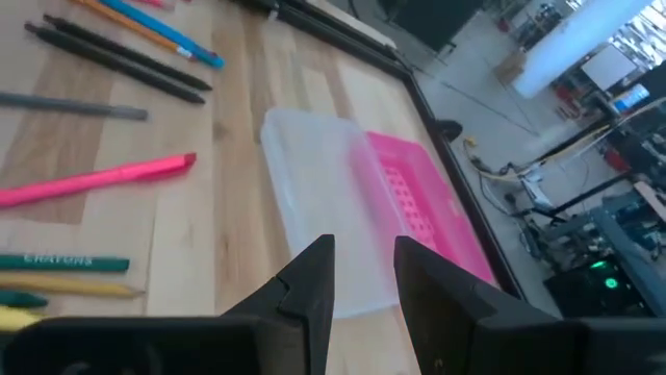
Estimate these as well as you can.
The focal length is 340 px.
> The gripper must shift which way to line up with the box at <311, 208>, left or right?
left
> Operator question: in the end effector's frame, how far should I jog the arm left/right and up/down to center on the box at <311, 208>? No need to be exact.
left 0.03 m, down 0.08 m
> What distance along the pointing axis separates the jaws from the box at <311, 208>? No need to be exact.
about 0.22 m
